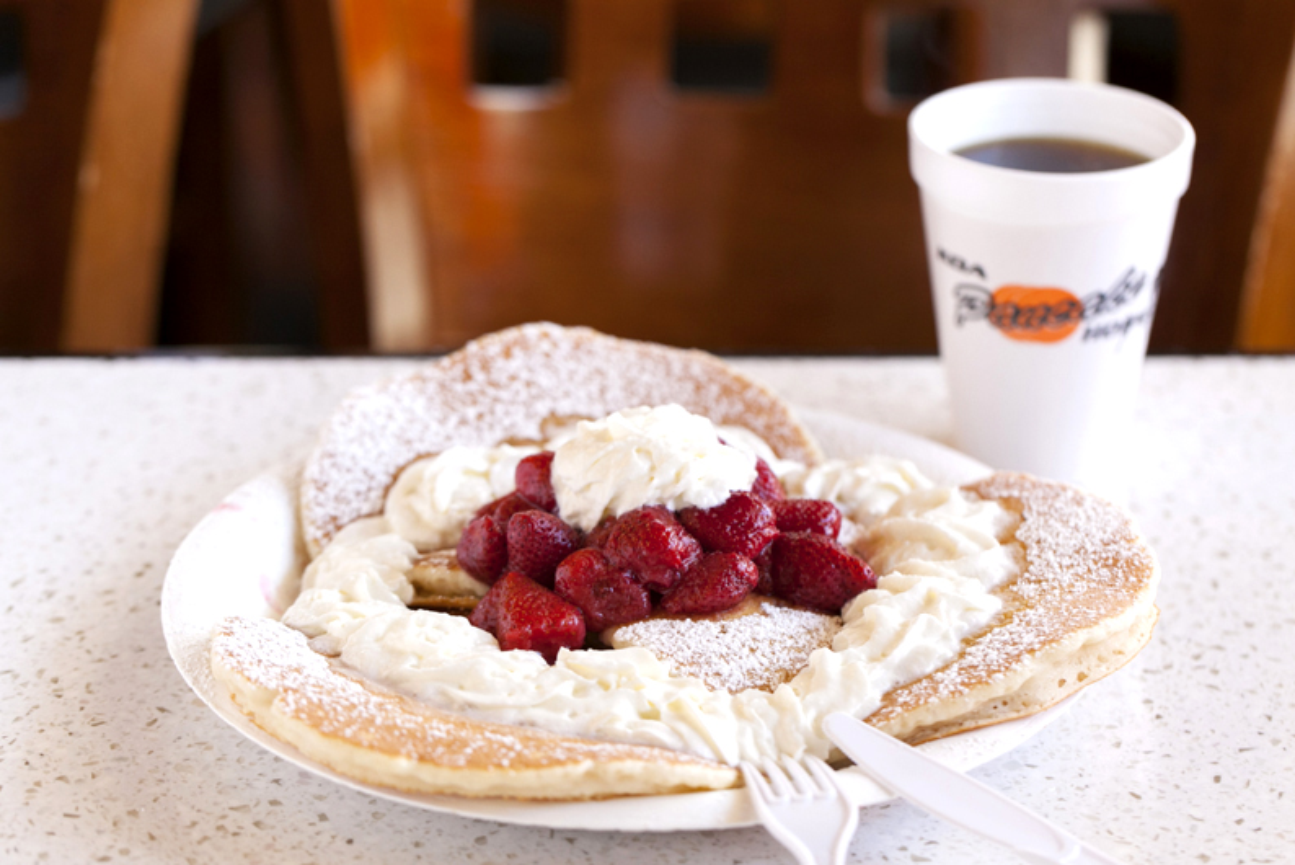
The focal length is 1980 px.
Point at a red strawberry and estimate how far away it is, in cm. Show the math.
Location: (529, 617)
Endpoints: (481, 599), (583, 637)
Apparent size = √((583 − 481)² + (637 − 599)²) = 109 px
Physical size ≈ 2.7 cm
Depth = focal length × physical size / apparent size = 1980 × 2.7 / 109 = 49.0 cm
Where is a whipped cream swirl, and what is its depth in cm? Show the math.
Location: (645, 465)
Endpoints: (552, 474), (751, 454)
Apparent size = √((751 − 552)² + (474 − 454)²) = 200 px
Physical size ≈ 5.3 cm
Depth = focal length × physical size / apparent size = 1980 × 5.3 / 200 = 52.5 cm
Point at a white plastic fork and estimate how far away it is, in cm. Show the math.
Location: (803, 808)
Endpoints: (747, 761), (844, 860)
Apparent size = √((844 − 747)² + (860 − 761)²) = 139 px
Physical size ≈ 3.1 cm
Depth = focal length × physical size / apparent size = 1980 × 3.1 / 139 = 44.2 cm
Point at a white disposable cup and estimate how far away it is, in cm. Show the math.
Location: (1052, 245)
Endpoints: (1046, 79), (1052, 477)
Apparent size = √((1052 − 1046)² + (477 − 79)²) = 398 px
Physical size ≈ 12.4 cm
Depth = focal length × physical size / apparent size = 1980 × 12.4 / 398 = 61.7 cm
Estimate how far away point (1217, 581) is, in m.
0.587
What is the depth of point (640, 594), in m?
0.508
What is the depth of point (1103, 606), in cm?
49.9
